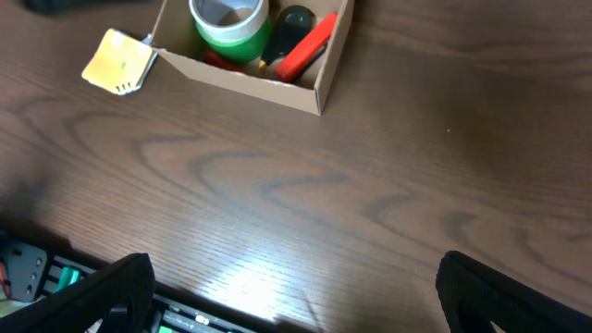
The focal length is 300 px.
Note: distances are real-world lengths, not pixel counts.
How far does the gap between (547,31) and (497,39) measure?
5.7 centimetres

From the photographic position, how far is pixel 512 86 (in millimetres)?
361

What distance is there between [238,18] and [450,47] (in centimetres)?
28.3

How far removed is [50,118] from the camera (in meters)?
0.44

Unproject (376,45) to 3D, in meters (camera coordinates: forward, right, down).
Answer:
(0.387, 0.108, -0.155)

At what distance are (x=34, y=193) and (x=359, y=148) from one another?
0.46 metres

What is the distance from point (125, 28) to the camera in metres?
0.44

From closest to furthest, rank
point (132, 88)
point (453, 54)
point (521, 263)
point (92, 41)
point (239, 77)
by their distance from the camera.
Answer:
point (239, 77)
point (521, 263)
point (453, 54)
point (132, 88)
point (92, 41)

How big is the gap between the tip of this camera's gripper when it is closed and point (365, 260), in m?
0.29

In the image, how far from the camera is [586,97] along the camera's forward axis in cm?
34.9

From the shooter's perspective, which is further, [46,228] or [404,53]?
[46,228]

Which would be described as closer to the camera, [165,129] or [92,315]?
[92,315]

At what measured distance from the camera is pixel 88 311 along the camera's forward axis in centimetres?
6.8

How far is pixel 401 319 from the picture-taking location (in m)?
0.35

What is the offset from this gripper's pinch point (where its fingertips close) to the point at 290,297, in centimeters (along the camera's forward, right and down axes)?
(27.2, -0.3, 12.7)

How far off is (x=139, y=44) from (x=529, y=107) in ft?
1.68

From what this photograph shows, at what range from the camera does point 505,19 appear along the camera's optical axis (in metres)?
0.37

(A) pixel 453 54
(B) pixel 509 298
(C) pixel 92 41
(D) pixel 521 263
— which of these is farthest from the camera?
(C) pixel 92 41

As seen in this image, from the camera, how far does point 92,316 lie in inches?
2.73

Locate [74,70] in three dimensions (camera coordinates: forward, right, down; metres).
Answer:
(0.441, -0.325, -0.140)

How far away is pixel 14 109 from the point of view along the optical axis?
0.45 meters

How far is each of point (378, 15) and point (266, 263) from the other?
0.35 metres

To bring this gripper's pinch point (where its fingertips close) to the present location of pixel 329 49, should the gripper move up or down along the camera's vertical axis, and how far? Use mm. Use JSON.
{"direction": "up", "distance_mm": 148}

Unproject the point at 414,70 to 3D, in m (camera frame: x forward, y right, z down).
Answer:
(0.378, 0.154, -0.119)

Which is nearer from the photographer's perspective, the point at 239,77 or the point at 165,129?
the point at 239,77

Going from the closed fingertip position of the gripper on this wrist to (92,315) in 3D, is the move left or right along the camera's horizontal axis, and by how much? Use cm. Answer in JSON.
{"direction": "left", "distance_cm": 4.7}

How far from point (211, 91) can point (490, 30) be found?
0.37 meters
